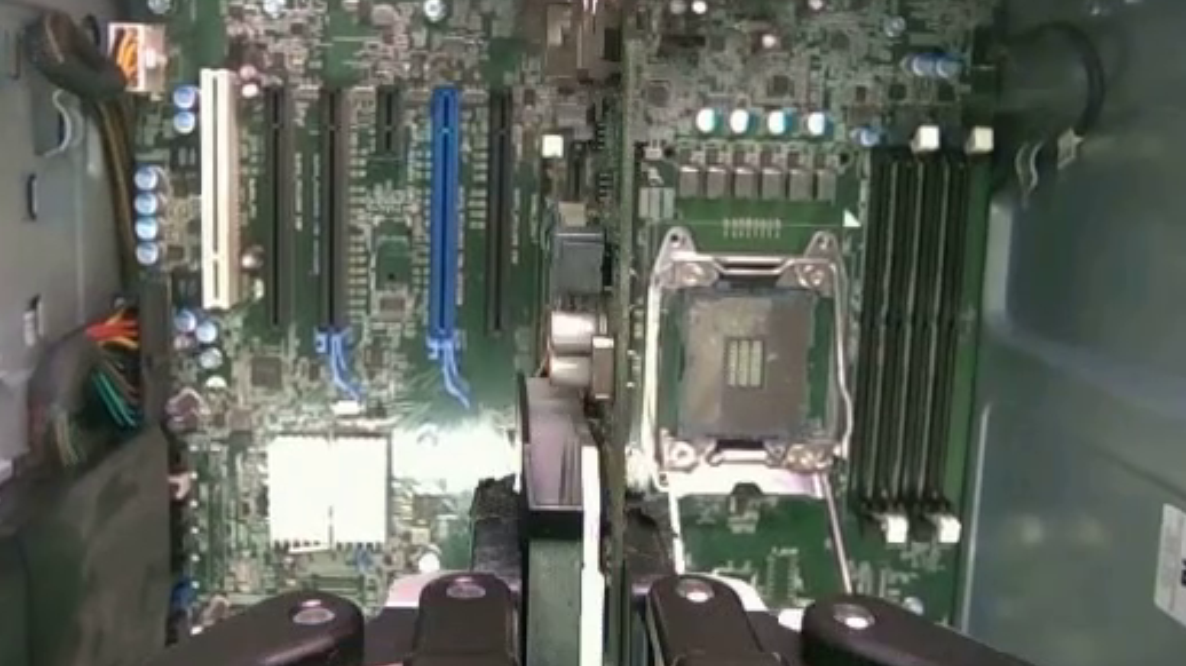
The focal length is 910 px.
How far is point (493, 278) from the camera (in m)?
0.337
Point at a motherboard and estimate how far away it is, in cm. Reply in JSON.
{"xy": [381, 207], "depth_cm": 33.7}
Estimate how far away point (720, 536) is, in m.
0.353
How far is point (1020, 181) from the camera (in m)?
0.326
